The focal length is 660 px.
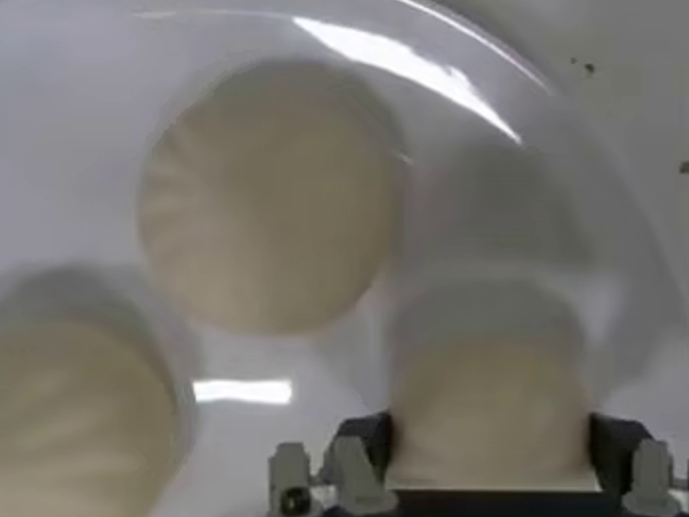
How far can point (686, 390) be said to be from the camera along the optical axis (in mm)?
227

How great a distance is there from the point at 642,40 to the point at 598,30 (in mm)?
18

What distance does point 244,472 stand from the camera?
0.791 ft

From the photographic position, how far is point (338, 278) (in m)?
0.216

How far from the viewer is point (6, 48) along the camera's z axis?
0.720ft

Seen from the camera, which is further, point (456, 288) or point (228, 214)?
point (456, 288)

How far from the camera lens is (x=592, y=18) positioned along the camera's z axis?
9.19 inches

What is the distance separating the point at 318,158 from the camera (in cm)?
21.2

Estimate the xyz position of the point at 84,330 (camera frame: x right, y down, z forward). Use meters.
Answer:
(-0.083, 0.024, 0.231)

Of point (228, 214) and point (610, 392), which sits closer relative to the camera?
point (228, 214)

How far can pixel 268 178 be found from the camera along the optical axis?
0.211 m

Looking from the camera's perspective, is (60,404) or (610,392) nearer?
(60,404)

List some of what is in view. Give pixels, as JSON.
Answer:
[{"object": "bun", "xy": [488, 394]}]

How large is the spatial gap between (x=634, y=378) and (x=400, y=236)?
4.18 inches

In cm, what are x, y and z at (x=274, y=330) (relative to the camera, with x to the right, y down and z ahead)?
(-2.2, 2.4, 22.0)

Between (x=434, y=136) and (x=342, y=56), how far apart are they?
40mm

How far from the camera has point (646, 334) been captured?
22.0 cm

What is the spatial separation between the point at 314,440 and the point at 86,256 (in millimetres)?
101
